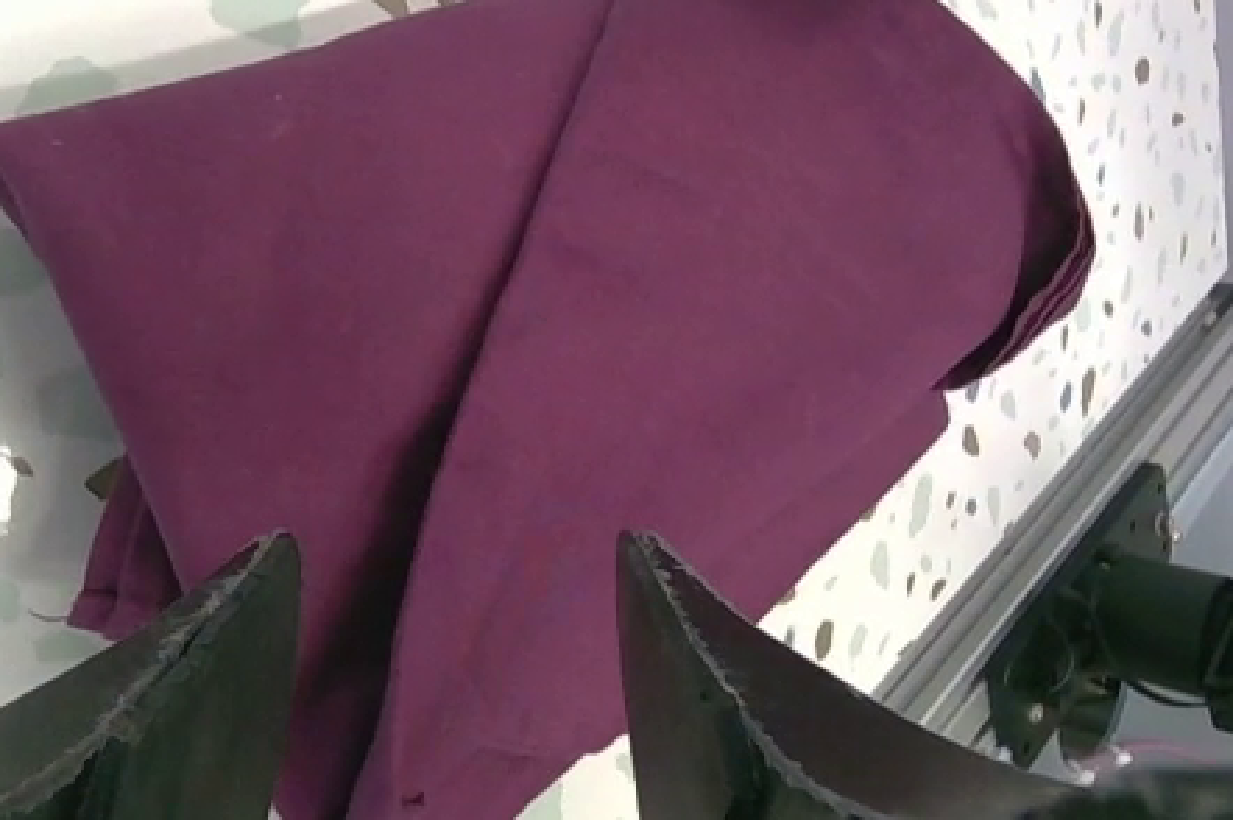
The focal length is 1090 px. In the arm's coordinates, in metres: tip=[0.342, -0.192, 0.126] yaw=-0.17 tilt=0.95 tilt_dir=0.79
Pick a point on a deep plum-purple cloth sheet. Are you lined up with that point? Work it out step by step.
Deep plum-purple cloth sheet: pixel (648, 238)
Going straight down, the gripper lands at: (241, 466)
Offset right in the picture ~ 0.103 m
Offset up in the picture ~ 0.042 m
Picture right, in the arm's axes = (cos(yaw), sin(yaw)) = (cos(-0.17), sin(-0.17)) = (0.986, -0.169)
Picture up, in the arm's axes = (-sin(yaw), cos(yaw)) = (0.169, 0.986)
Move = offset right * picture right + offset up * picture up = 0.103 * (0.986, -0.169) + 0.042 * (0.169, 0.986) = (0.109, 0.024) m
New position = tip + move = (0.342, -0.192) + (0.109, 0.024) = (0.451, -0.168) m
Length of the move = sqrt(0.109**2 + 0.024**2) = 0.112 m
Lined up (within 0.02 m)? 0.112 >= 0.02, so no
